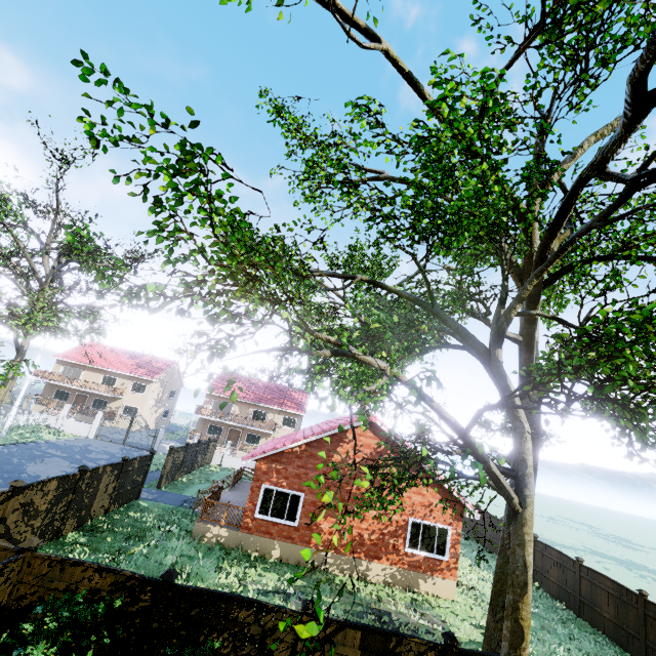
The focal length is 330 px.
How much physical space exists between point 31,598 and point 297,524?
1001 cm

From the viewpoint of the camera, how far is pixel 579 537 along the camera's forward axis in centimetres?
3847

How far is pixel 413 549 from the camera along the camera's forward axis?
14938 millimetres

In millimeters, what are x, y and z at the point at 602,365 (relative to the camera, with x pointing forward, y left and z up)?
(3787, -3166, -432)

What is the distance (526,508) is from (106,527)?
52.3 ft

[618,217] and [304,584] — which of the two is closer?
[618,217]

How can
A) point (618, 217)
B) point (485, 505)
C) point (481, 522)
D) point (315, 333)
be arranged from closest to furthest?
point (315, 333)
point (618, 217)
point (481, 522)
point (485, 505)

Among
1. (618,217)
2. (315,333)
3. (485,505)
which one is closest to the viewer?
(315,333)

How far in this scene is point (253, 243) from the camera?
415 inches

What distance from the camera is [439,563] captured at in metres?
14.9

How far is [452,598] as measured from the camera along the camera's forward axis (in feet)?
47.7

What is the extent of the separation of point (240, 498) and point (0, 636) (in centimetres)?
1378

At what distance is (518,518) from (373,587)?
35.6ft

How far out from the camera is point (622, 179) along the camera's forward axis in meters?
6.10

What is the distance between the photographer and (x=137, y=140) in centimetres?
401

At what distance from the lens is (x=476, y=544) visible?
2403cm

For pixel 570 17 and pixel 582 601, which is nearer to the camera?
pixel 570 17

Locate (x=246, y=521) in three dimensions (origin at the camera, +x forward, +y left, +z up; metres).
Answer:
(14.81, 3.68, -8.73)

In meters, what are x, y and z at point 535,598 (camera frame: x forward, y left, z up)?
(16.91, -10.70, -13.92)

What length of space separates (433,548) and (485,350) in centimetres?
1226

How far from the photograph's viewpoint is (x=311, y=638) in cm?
685

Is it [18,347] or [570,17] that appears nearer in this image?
[570,17]

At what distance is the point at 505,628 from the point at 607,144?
9.17 m
